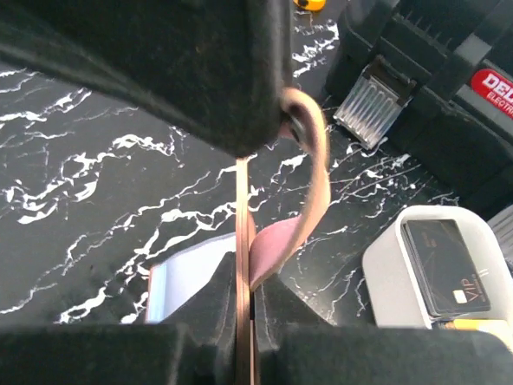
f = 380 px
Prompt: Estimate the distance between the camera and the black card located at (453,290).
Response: 32.2 cm

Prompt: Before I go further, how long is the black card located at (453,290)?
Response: 8.7 cm

